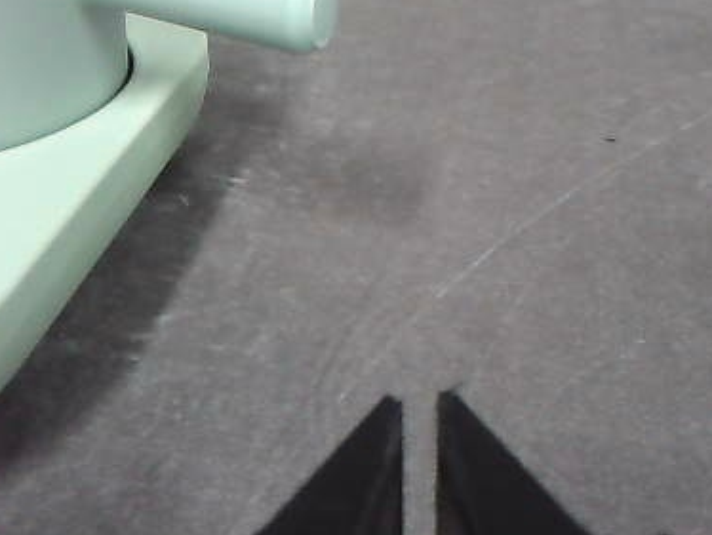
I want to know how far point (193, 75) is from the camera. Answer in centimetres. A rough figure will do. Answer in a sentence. In camera coordinates, point (193, 75) has a depth of 36 centimetres.
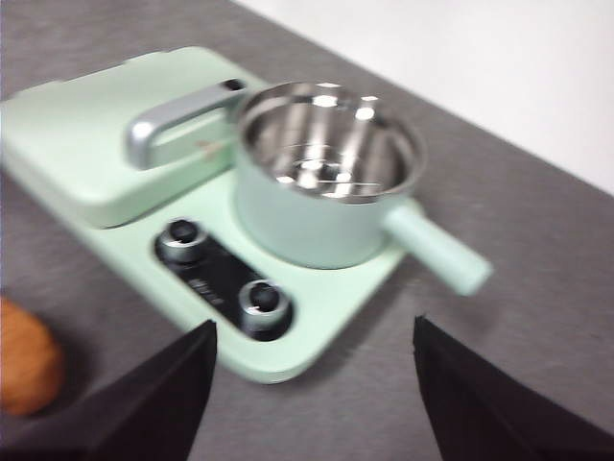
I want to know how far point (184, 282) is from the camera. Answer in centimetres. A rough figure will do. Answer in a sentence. In camera coordinates, point (184, 282) has a depth of 33 centimetres.
